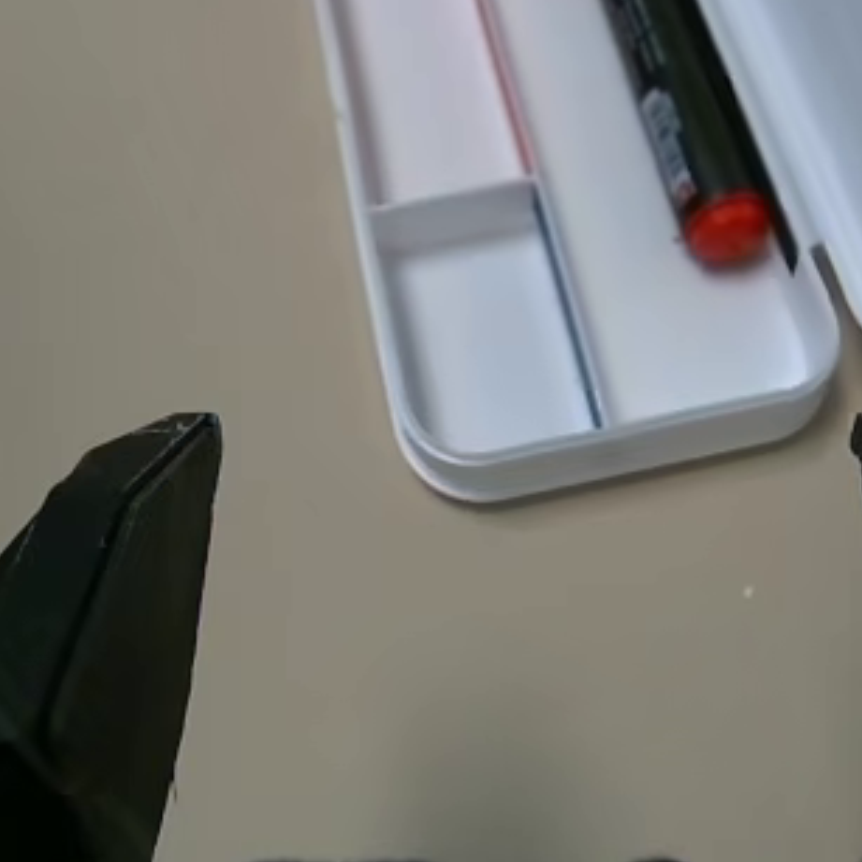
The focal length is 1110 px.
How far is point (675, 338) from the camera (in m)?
0.229
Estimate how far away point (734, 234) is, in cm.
22.9
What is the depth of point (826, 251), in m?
0.218
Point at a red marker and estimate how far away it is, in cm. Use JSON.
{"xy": [711, 172], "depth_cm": 22.9}
